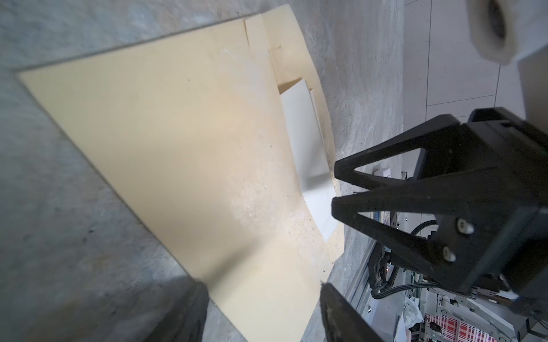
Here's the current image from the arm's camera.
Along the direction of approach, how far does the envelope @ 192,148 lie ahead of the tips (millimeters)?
Approx. 25 mm
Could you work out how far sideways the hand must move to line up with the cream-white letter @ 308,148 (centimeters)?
3.9 cm right
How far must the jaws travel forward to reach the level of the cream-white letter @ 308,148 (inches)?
Approx. 3.6 in
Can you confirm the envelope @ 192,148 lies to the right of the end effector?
No
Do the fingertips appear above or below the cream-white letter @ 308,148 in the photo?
Below
